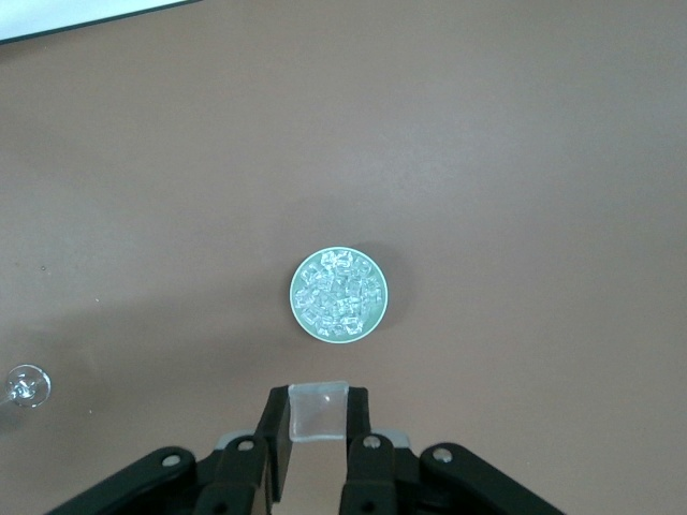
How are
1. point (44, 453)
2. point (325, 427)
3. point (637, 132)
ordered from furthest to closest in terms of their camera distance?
point (44, 453) > point (637, 132) > point (325, 427)

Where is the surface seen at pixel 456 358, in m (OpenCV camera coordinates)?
(0.168, 0.151, 0.628)

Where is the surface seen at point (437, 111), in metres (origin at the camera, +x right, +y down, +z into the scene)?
(0.131, -0.212, 0.591)

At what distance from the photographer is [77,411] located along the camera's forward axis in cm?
65.0

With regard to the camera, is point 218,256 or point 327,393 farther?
point 218,256

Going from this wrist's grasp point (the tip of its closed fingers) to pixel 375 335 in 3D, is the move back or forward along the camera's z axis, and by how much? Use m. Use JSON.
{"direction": "forward", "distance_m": 0.463}

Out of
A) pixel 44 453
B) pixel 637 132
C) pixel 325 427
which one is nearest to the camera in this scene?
pixel 325 427

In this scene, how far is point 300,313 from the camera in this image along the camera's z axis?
581mm

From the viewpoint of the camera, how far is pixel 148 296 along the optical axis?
62.8 centimetres

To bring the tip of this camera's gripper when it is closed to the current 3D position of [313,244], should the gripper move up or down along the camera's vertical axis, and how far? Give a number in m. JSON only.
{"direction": "up", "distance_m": 0.082}

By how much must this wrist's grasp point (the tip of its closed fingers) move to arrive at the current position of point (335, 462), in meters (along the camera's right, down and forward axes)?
(-0.006, 0.260, 0.484)

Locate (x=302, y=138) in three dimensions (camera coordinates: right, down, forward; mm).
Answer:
(-63, -174, 599)

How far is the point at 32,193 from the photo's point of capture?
61.6 cm

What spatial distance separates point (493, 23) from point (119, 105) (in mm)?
547

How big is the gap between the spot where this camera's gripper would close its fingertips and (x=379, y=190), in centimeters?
47.3

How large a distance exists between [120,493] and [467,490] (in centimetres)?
8.1

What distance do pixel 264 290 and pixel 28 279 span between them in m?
0.364

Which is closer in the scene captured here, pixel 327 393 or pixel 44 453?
pixel 327 393

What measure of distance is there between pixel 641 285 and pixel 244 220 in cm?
59.6

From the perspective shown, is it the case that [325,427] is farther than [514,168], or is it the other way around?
[514,168]

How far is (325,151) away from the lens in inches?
23.64

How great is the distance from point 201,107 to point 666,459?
88.2cm

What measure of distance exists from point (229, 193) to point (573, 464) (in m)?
0.672

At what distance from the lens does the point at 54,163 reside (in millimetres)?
611

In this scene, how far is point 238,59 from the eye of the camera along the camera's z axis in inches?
23.23

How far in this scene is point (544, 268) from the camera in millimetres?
611

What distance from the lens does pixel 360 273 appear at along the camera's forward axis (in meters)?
0.582
